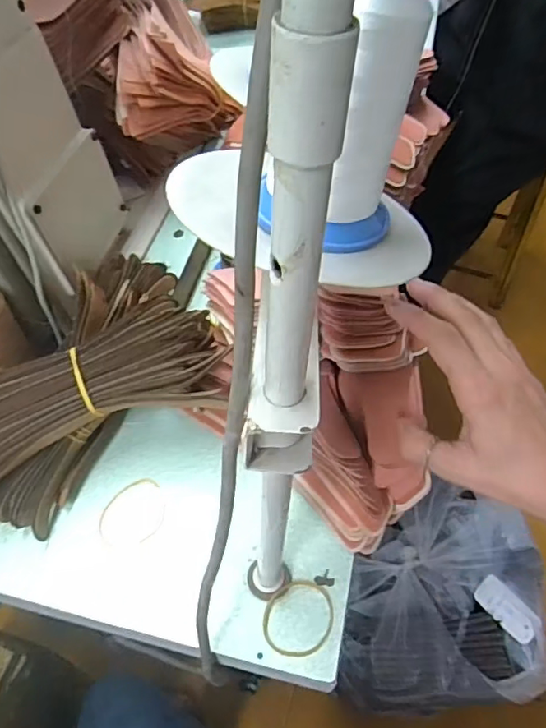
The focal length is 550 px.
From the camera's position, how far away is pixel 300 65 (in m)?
0.120

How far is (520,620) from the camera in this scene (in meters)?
0.851

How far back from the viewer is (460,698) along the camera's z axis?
0.785 m

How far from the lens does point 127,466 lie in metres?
0.434

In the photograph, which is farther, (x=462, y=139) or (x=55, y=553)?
(x=462, y=139)

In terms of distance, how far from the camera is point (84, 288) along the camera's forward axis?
434 millimetres

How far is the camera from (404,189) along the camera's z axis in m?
0.550

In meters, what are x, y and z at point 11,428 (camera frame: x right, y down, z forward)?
(-0.181, 0.045, 0.384)

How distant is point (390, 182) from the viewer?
54.3cm

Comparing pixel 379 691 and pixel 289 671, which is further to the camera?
pixel 379 691

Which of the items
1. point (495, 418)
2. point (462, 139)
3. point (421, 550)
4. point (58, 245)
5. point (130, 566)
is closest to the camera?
point (495, 418)

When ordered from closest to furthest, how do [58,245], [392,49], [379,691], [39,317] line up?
1. [392,49]
2. [39,317]
3. [58,245]
4. [379,691]

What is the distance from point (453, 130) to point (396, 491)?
972 millimetres

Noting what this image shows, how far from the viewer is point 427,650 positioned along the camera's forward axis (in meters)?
0.813

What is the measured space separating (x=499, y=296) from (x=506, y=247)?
15.1 cm

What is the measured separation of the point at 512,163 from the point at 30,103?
0.994 metres

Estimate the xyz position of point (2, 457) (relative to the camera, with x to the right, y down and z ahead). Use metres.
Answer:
(-0.185, 0.064, 0.378)

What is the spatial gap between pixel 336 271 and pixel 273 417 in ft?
0.232

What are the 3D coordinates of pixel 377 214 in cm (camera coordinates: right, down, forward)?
(5.1, -7.3, 27.0)

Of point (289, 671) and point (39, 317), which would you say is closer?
point (289, 671)

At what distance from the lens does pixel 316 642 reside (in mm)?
361

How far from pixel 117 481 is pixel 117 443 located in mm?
33

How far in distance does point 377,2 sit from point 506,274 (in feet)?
4.413
